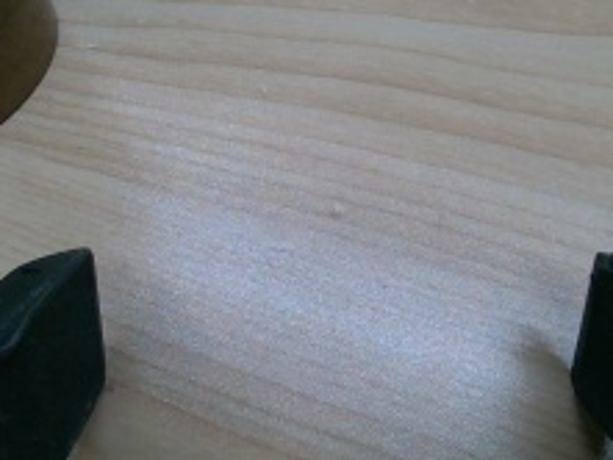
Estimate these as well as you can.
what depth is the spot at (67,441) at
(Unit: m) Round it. 0.08 m
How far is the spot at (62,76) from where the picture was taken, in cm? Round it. 13 cm
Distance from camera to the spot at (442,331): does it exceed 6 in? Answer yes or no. no
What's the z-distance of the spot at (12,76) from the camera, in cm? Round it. 12 cm
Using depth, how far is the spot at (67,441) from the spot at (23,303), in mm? 20 mm
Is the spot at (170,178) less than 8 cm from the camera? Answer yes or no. no
